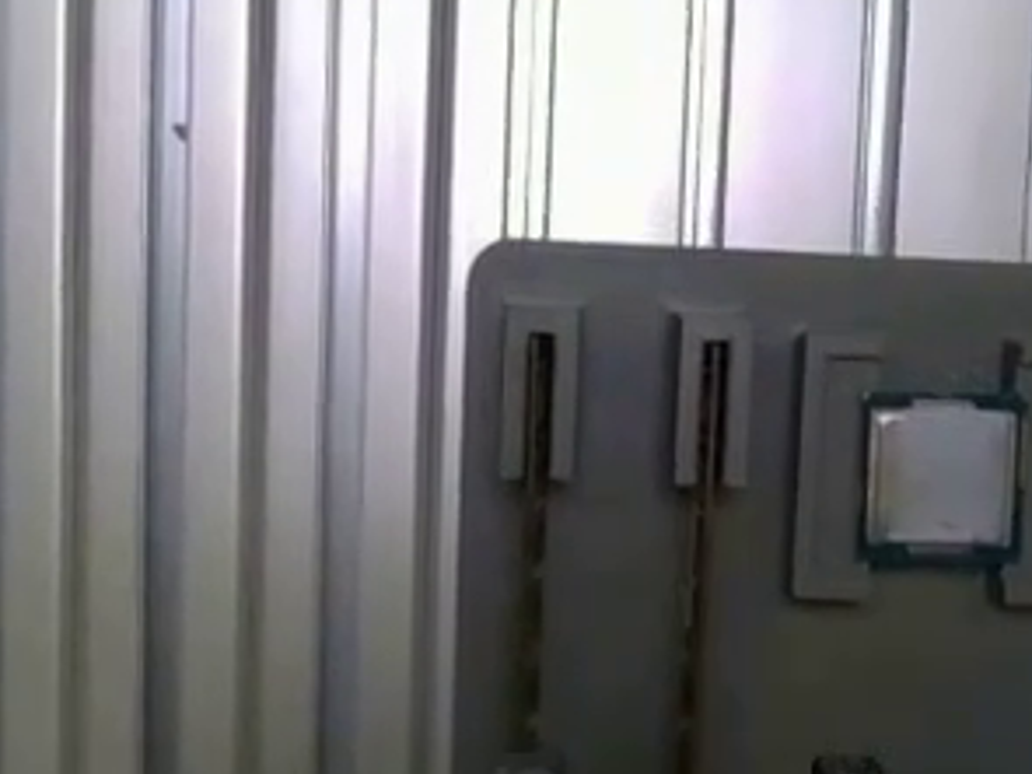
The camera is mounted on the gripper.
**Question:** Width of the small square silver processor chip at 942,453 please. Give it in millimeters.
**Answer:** That'd be about 33 millimetres.

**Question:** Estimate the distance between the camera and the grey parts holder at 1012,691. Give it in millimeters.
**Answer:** Roughly 315 millimetres.

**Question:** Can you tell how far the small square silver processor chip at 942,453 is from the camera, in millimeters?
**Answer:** It's 298 millimetres away.

